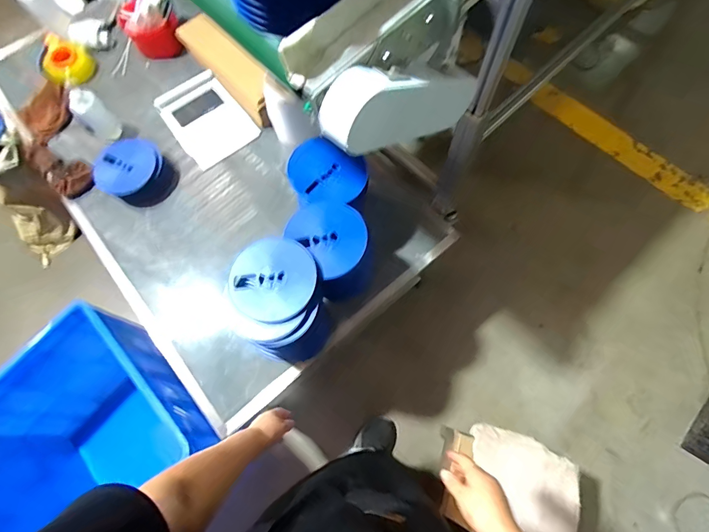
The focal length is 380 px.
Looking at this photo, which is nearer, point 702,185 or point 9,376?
point 9,376

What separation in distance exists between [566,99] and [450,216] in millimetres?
798

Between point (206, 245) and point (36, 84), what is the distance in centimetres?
75.7

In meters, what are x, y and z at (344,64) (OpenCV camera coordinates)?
(-0.012, -0.242, 0.455)

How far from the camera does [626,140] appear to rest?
1.600 m

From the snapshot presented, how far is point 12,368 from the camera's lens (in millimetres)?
1057

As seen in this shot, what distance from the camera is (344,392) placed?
1302mm

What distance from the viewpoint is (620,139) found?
1.611 metres

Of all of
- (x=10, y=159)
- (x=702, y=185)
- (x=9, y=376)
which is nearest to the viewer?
(x=9, y=376)

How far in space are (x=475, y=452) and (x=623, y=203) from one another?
1245 millimetres

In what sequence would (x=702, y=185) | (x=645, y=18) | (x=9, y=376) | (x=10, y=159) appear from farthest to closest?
(x=645, y=18) > (x=702, y=185) > (x=10, y=159) > (x=9, y=376)

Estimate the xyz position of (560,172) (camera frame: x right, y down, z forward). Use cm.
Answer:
(89.0, -40.5, 162.7)

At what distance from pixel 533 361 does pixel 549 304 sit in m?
0.226

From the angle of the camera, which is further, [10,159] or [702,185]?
[702,185]

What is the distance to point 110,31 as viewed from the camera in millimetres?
1235

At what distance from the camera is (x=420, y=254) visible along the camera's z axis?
3.349 ft

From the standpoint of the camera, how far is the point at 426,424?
130.9cm

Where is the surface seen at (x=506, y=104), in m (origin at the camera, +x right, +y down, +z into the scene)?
(0.463, -0.491, 1.147)

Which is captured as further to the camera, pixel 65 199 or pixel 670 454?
pixel 670 454

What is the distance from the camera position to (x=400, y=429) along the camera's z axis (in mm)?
1307

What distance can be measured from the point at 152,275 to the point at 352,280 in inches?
22.58

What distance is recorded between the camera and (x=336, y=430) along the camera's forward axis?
50.53 inches

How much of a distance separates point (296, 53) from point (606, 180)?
1627 millimetres
